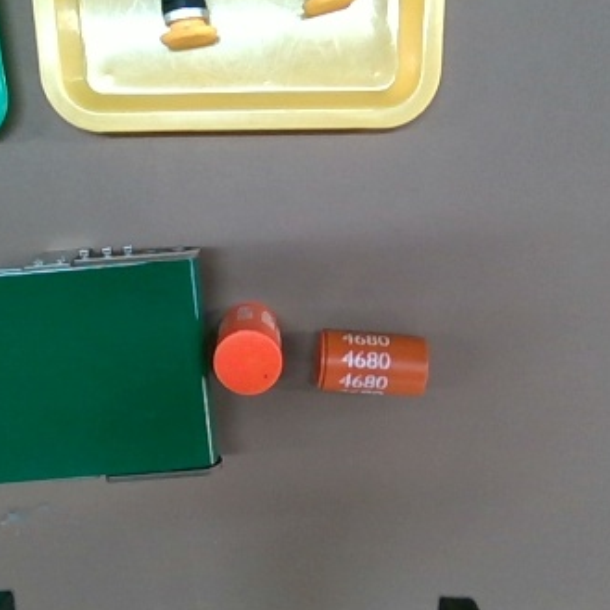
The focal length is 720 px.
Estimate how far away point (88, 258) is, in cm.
49.7
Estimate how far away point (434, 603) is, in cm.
63.9
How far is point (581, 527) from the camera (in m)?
0.620
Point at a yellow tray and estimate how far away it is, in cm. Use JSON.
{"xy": [356, 67], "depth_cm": 50.1}
